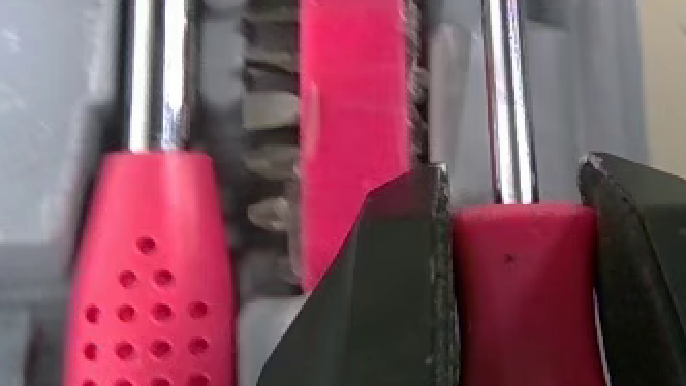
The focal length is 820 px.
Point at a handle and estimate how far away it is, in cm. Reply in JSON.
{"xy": [151, 337], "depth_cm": 10.3}
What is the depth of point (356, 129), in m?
0.12
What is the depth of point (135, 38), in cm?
11.5
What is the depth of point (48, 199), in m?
0.11
